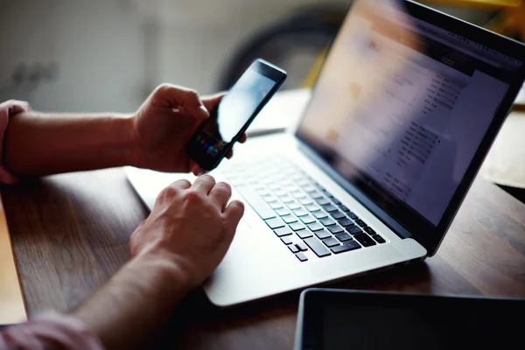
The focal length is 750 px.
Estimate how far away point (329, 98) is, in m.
1.128
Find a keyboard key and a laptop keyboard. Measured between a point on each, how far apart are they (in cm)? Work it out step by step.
Keyboard key: pixel (256, 202), depth ≈ 101.0 cm
Laptop keyboard: pixel (299, 208), depth ≈ 100.0 cm
Offset in the image plane ≈ 5.8 cm
Depth offset = 101.0 - 100.0 = 1.0 cm
Straight-line distance = sqrt(offset in the image plane^2 + depth offset^2) = sqrt(5.8^2 + 1.0^2) = 5.9 cm
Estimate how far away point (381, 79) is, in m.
1.044
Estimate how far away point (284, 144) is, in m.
1.182
